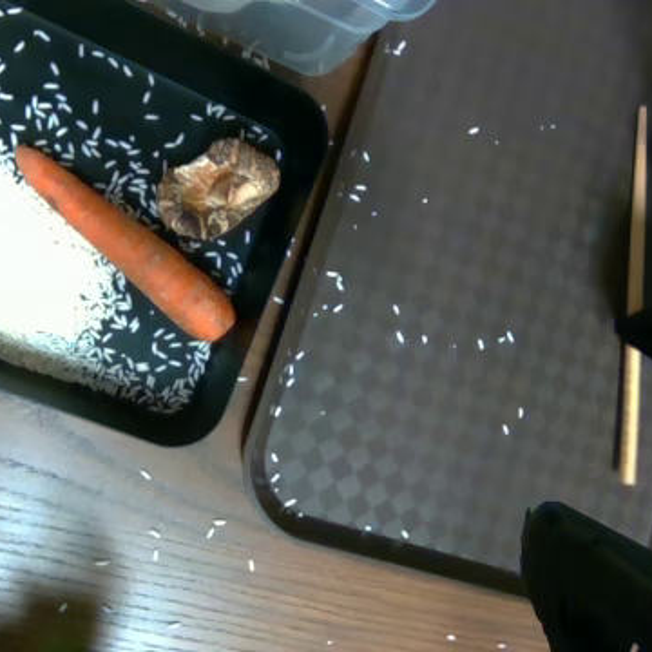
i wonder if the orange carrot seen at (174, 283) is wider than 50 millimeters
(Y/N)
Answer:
N
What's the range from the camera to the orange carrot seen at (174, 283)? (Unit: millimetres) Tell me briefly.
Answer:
Roughly 288 millimeters from the viewpoint.
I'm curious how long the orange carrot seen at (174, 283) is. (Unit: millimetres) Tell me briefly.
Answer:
Around 131 millimeters long.
